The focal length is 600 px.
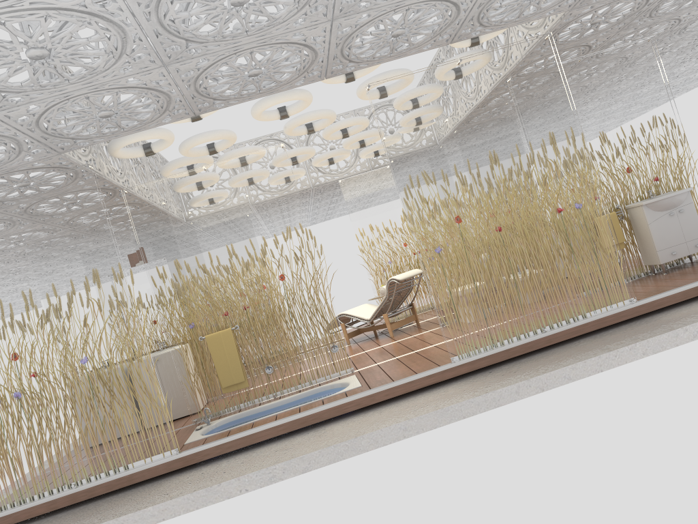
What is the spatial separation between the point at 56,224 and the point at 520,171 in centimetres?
410

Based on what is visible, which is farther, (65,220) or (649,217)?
(649,217)

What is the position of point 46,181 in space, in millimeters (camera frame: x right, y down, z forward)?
(-2580, -689, 5159)

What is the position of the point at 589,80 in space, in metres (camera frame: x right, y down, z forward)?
(2.75, -2.06, 6.89)

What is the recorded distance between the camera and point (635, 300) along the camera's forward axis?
5.52m

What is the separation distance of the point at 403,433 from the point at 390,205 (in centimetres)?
626

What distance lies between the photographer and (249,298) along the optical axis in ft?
21.3

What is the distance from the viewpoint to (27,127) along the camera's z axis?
4512 millimetres

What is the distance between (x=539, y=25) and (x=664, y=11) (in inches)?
64.7

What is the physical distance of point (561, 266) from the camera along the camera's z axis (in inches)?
216

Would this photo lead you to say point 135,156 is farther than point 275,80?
Yes

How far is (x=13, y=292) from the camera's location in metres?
5.10

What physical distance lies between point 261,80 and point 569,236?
10.0ft

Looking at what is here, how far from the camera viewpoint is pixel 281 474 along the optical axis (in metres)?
4.55

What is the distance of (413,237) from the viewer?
17.7ft

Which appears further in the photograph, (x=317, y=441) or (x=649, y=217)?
(x=649, y=217)

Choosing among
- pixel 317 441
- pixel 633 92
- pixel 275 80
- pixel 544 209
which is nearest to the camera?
pixel 317 441

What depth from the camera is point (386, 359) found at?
669cm

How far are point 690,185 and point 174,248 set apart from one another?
5.84m

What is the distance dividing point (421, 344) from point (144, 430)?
3204 millimetres

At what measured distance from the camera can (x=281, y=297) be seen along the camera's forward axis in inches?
256

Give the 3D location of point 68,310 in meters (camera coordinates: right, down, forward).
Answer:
(-2.38, 0.41, 5.13)

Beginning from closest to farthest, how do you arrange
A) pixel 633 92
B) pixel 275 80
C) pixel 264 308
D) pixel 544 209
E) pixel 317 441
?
pixel 317 441, pixel 275 80, pixel 544 209, pixel 264 308, pixel 633 92
